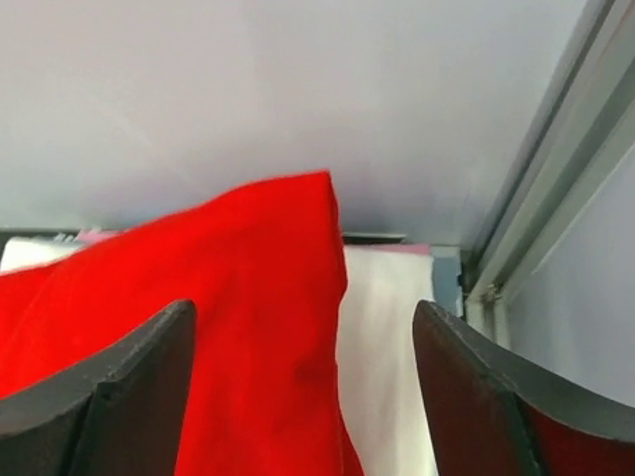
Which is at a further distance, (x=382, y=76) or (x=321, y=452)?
(x=382, y=76)

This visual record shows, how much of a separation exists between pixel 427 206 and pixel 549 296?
0.087 metres

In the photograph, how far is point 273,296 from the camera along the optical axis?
0.687 ft

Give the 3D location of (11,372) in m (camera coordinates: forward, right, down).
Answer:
(0.234, -0.132, 0.058)

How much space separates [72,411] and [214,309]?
13.5 centimetres

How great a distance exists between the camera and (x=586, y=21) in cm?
19.7

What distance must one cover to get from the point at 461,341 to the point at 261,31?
152mm

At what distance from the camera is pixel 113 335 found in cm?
21.7

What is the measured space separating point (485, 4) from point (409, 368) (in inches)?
5.93

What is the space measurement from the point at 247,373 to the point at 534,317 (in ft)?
0.661

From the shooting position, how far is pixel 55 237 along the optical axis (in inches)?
15.82

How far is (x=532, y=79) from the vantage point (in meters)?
0.231

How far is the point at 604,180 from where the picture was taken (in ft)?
0.801

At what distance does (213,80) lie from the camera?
242 mm

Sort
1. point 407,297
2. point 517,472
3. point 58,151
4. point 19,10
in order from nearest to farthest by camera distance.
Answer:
point 517,472, point 19,10, point 407,297, point 58,151

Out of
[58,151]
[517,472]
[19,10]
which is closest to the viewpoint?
[517,472]

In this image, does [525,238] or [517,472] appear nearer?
[517,472]

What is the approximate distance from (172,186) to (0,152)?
96mm

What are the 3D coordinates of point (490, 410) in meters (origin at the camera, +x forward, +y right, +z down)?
(0.090, 0.028, 0.028)

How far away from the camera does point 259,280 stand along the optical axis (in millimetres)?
209

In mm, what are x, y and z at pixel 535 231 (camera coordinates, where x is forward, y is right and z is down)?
(299, 118, -3)

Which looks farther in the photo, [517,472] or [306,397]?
[306,397]

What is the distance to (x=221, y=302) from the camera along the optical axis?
211mm
